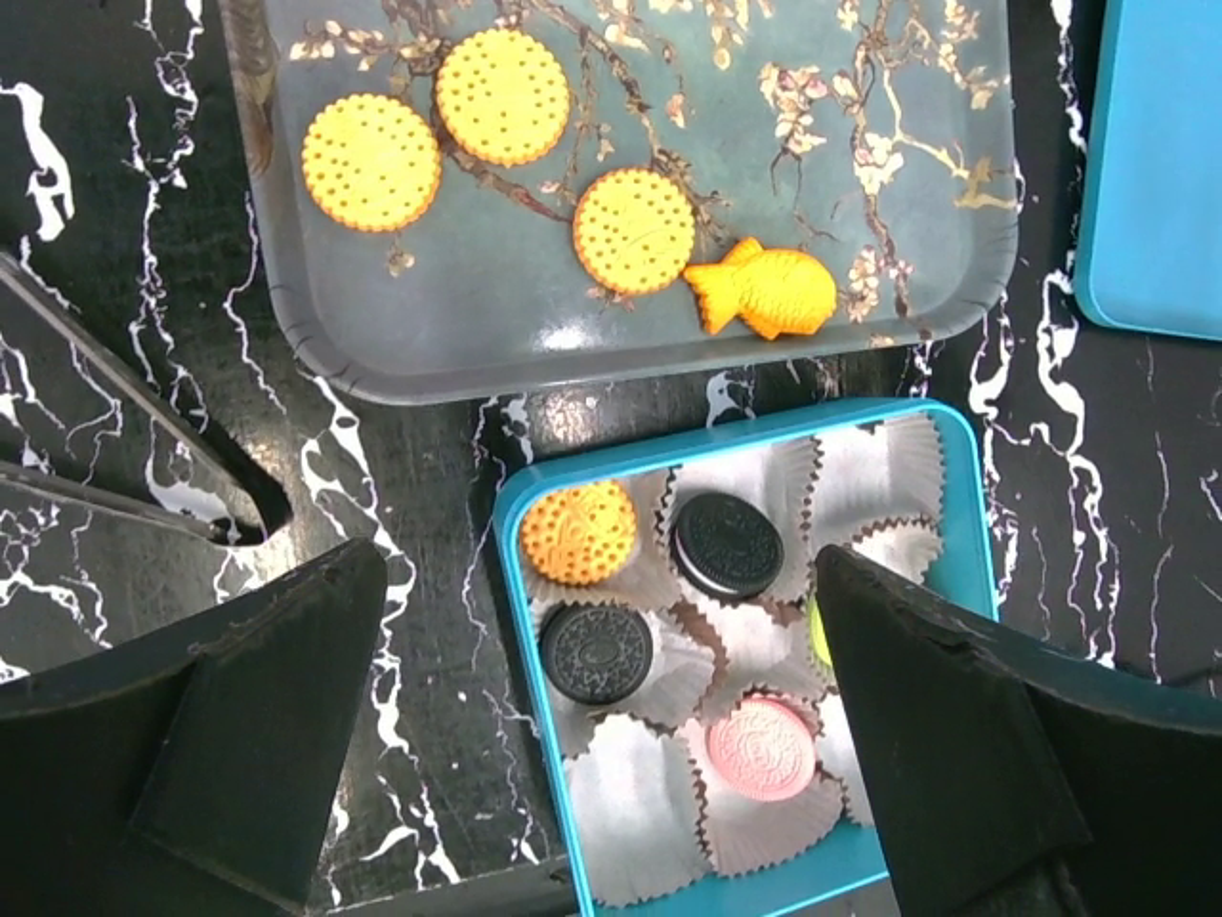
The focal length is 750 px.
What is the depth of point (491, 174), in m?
0.285
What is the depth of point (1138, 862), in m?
0.063
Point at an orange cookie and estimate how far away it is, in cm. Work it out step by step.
Pixel: (634, 220)
Edges: (633, 169), (633, 293)
Apparent size = 293 - 169 = 124 px
Real size ≈ 4.7 cm
Depth = focal length * real size / apparent size = 750 * 4.7 / 124 = 28.4 cm
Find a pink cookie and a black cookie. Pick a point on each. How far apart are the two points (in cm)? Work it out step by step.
Pink cookie: at (760, 746), depth ≈ 31.4 cm
Black cookie: at (596, 648), depth ≈ 30.0 cm
Gap in the image plane ≈ 8.2 cm
Depth gap = 31.4 - 30.0 = 1.4 cm
Distance = sqrt(gap in the image plane^2 + depth gap^2) = sqrt(8.2^2 + 1.4^2) = 8.3 cm
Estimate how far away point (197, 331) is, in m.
0.273
